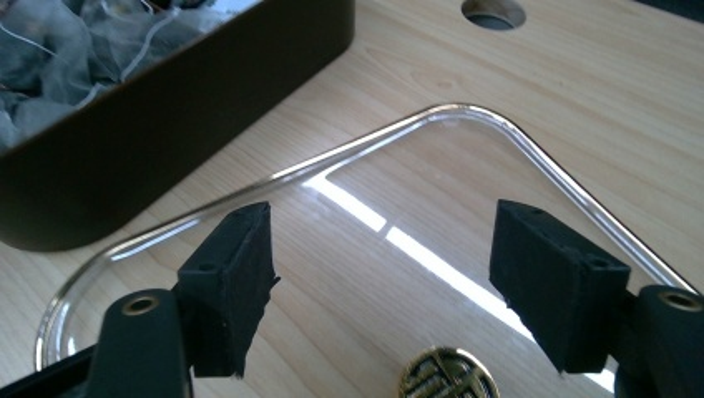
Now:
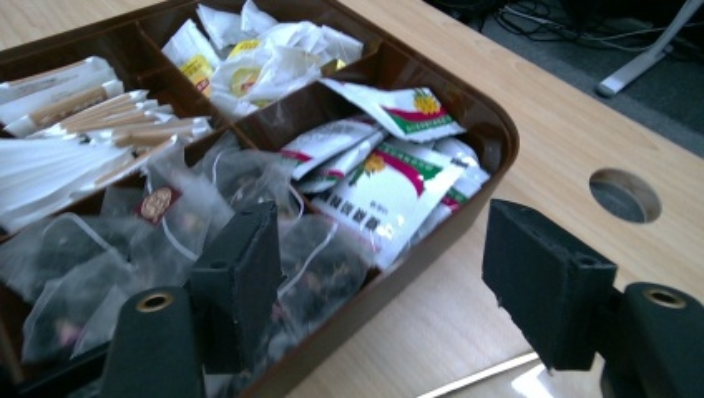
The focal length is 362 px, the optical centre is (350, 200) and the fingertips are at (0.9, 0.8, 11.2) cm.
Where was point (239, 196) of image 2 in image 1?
[86, 9]
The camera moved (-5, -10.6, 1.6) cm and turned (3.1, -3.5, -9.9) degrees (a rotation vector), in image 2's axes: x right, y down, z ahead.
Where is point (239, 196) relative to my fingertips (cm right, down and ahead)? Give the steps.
In image 1: (86, 9)
Lens distortion: small
Without the rotation = (86, 9) rotated by (-3.1, 3.5, 9.9) degrees = (157, 2)
Shift in y = 2 - 196 = -194 px
Pixels from centre = 2 - 200 = -198 px
Depth = (focal length * move down - pixels from centre * move ahead) / shift = (362 * (-10.6) - (-198) * 1.6) / (-194) = (-3837.2 - (-316.8)) / (-194) = -3520.4 / (-194) = 18.1 cm
Right of the camera = (x - centre x) * depth / focal length = (239 - 350) * 18.1 / 362 = -5.6 cm
Down from the camera = (y - centre y) * depth / focal length = (196 - 200) * 18.1 / 362 = -0.2 cm
From the fingertips = (right, down, depth) - fingertips = (-5.6, -0.2, 18.1) - (0.9, 0.8, 11.2) = (-6.5, -1.0, 6.9) cm
Would closing now pinch that exact spot? no
